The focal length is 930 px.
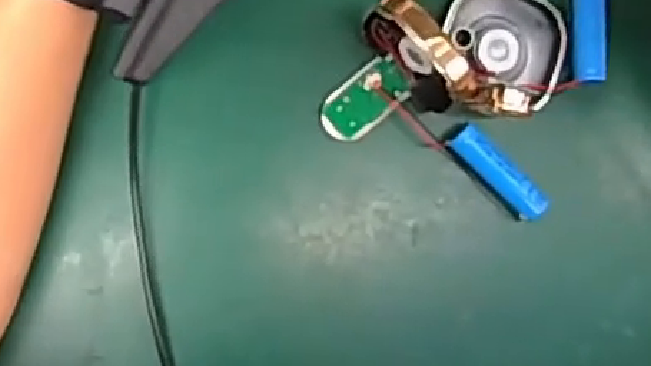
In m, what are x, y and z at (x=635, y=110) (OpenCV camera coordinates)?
(0.140, -0.033, 0.432)

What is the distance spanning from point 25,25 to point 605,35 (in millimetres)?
253

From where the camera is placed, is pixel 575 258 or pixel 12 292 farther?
pixel 575 258

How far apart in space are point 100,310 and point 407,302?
13.4 centimetres

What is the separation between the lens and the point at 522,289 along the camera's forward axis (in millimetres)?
430

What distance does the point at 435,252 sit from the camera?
16.54 inches

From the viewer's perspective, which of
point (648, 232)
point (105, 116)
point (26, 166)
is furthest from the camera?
point (648, 232)

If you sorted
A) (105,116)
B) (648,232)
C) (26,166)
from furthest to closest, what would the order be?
(648,232) > (105,116) > (26,166)

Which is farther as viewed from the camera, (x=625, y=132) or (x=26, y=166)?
(x=625, y=132)

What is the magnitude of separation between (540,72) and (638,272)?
102 millimetres

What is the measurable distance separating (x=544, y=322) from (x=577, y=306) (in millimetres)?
17

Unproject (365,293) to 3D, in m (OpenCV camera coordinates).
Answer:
(0.017, 0.049, 0.415)

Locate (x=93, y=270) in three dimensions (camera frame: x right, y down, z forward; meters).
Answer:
(-0.100, 0.038, 0.398)

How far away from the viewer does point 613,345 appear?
1.425 ft

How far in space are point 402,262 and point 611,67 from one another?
0.422ft

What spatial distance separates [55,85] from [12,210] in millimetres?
48

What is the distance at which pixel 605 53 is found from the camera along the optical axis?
42.0 cm

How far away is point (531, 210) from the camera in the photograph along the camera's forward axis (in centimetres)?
41.7

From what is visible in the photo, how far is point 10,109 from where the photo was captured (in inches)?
12.12

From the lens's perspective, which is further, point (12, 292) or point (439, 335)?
point (439, 335)

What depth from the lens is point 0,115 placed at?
0.31 meters

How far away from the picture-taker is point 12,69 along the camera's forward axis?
0.30 meters

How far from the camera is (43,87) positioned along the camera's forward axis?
1.033 feet
